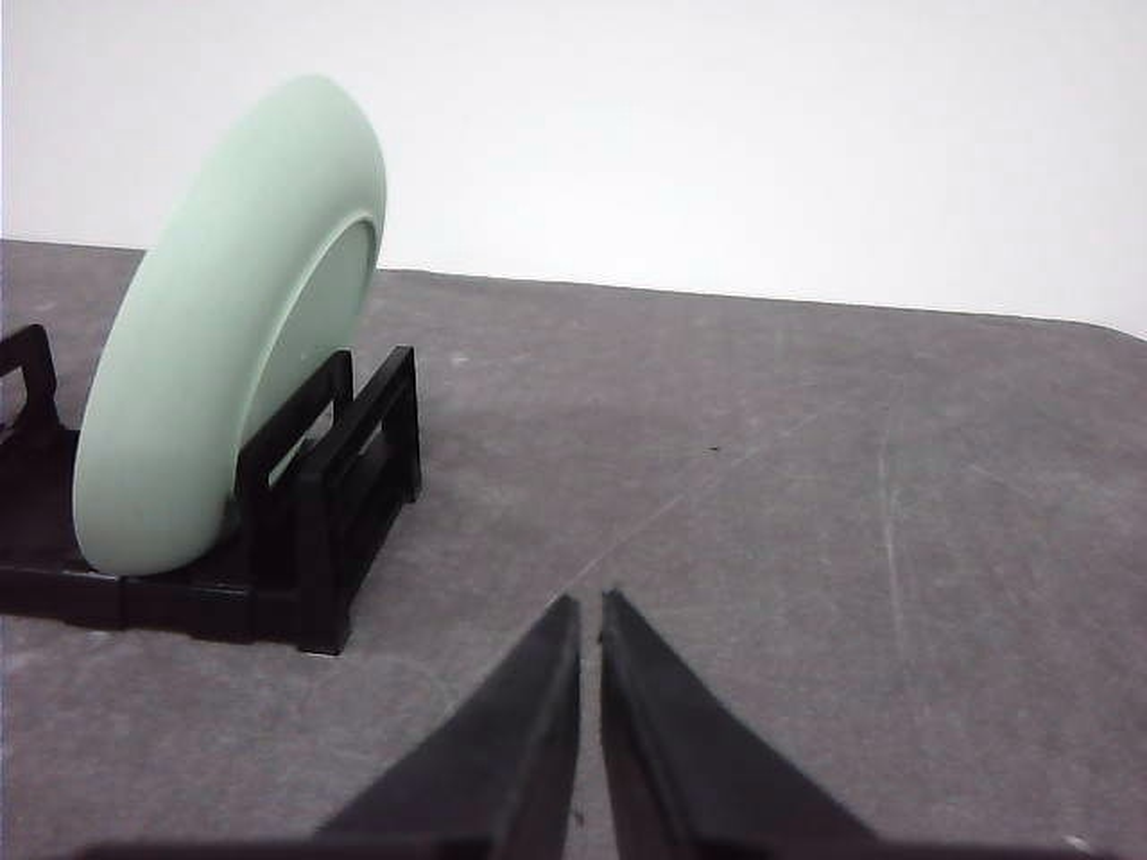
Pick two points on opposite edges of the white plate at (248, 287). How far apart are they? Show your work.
Actual size ≈ 17.1 cm
Edge pixels: (84, 553), (363, 116)
Apparent size = √((363 − 84)² + (553 − 116)²) = 518 px
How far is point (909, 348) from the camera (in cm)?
61.4
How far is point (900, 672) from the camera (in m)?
0.31
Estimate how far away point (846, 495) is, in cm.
42.2
